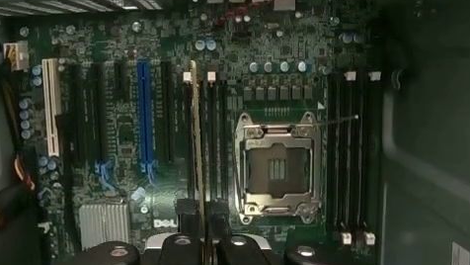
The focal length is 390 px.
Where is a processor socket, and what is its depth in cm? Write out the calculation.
Pixel: (277, 156)
Edge pixels: (277, 124), (278, 215)
Apparent size = √((278 - 277)² + (215 - 124)²) = 91 px
Real size ≈ 8.3 cm
Depth = focal length × real size / apparent size = 390 × 8.3 / 91 = 35.6 cm
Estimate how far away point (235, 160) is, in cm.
34.8
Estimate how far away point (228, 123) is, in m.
0.347
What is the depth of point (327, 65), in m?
0.337
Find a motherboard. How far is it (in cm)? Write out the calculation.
Pixel: (231, 97)
Edge pixels: (21, 120), (378, 115)
Apparent size = √((378 - 21)² + (120 - 115)²) = 357 px
Real size ≈ 31.8 cm
Depth = focal length × real size / apparent size = 390 × 31.8 / 357 = 34.7 cm
